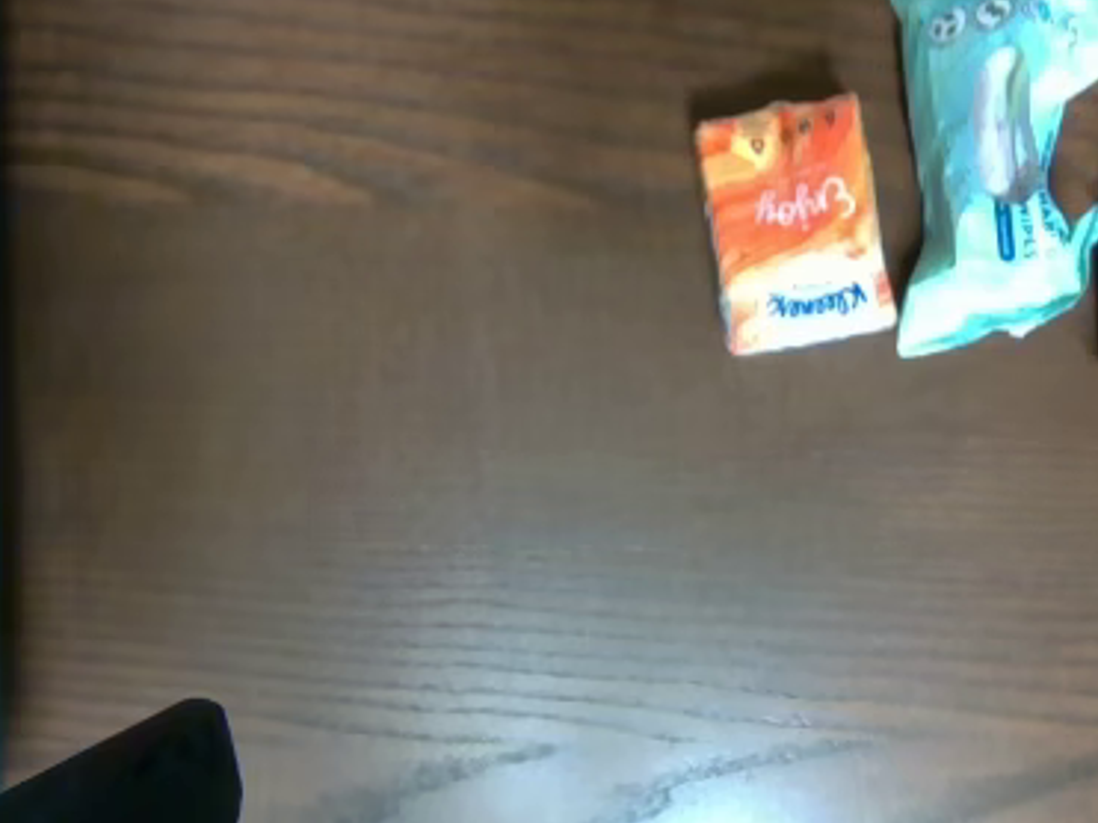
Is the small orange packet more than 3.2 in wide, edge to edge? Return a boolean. false
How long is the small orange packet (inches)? 2.9
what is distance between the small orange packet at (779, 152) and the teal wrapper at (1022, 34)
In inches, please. 3.1
